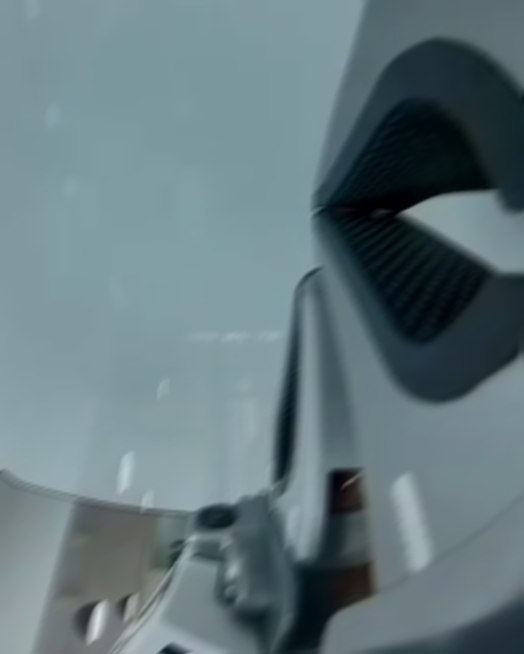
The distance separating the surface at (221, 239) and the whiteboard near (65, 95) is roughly 11.3 centimetres.
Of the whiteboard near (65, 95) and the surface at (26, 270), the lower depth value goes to the whiteboard near (65, 95).
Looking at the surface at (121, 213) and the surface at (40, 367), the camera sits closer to the surface at (121, 213).
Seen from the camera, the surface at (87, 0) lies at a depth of 5.4 centimetres.
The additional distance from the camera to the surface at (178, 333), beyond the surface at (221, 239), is 6.4 centimetres.
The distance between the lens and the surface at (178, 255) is 16.9 centimetres.
